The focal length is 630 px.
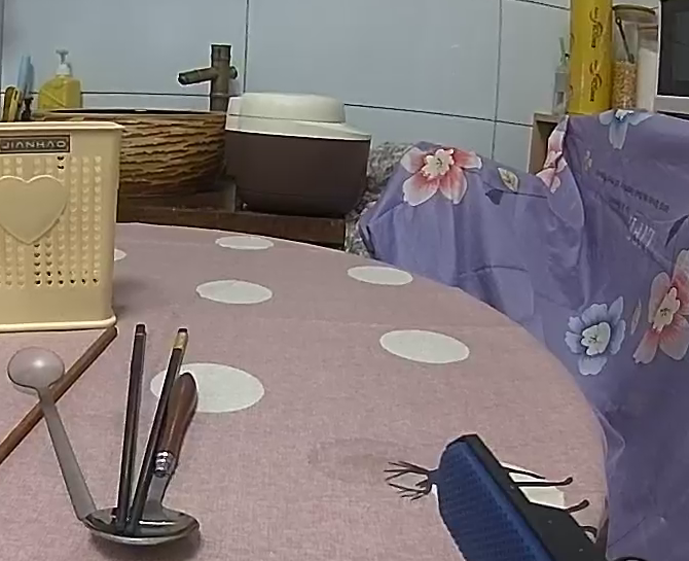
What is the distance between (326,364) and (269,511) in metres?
0.18

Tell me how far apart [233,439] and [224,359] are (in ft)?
0.35

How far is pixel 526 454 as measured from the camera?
0.35m

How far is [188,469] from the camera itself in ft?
0.98

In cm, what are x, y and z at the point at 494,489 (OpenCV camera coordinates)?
(2.6, 3.4, 9.9)

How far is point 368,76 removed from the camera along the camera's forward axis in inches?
54.78

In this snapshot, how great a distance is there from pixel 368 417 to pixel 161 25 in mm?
1213

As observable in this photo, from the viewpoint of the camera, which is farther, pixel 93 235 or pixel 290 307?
pixel 290 307

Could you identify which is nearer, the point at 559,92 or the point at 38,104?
the point at 38,104

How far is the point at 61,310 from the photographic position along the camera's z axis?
44.1cm

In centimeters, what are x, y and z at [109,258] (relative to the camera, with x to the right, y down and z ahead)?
(-17.5, -1.6, 45.0)

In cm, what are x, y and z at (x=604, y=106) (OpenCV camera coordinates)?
(56.8, -35.1, 123.2)

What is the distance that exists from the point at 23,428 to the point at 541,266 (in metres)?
0.87

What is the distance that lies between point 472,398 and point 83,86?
49.16 inches

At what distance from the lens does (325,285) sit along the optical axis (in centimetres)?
63.6

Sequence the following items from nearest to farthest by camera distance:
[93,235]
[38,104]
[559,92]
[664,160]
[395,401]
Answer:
[395,401] → [93,235] → [664,160] → [38,104] → [559,92]

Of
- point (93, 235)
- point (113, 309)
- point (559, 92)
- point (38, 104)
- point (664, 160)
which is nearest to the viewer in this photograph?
point (93, 235)

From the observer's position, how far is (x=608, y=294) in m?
1.02

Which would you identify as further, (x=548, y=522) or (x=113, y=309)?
(x=113, y=309)

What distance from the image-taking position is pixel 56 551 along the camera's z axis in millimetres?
220

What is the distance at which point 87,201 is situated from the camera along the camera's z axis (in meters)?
0.42

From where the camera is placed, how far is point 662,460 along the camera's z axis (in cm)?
72.9

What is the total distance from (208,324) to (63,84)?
1.03 meters
